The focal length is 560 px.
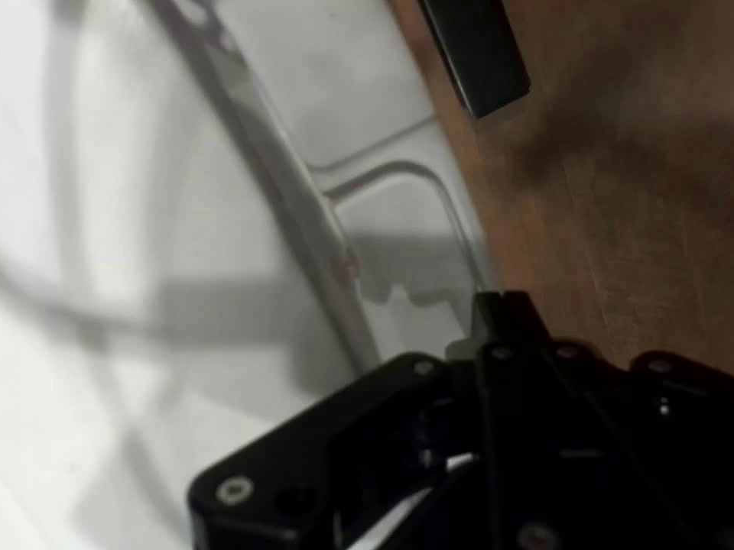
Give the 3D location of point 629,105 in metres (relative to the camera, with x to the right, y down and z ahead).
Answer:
(0.365, -0.237, 0.760)

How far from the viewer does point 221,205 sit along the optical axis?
0.153m

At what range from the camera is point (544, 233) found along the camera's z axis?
80.8 centimetres

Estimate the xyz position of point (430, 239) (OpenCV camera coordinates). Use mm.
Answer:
(19, -11, 169)

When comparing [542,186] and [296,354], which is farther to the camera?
[542,186]

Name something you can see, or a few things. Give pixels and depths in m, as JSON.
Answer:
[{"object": "lid", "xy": [11, 252], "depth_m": 0.151}, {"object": "dark bar", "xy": [479, 61], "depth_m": 0.654}, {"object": "rounded panel", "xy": [400, 206], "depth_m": 0.164}]

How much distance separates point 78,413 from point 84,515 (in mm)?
34

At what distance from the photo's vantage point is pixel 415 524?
0.082 m

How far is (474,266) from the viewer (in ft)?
0.575

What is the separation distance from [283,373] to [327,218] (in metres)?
0.048

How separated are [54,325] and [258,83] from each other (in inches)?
3.35

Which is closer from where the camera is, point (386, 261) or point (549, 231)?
point (386, 261)

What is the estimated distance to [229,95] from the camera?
14.7cm

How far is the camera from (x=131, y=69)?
0.143 meters

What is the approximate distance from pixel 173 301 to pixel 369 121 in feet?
0.242

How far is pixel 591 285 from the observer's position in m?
0.839

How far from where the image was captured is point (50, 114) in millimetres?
144

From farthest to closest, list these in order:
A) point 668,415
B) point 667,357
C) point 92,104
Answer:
point 92,104, point 667,357, point 668,415
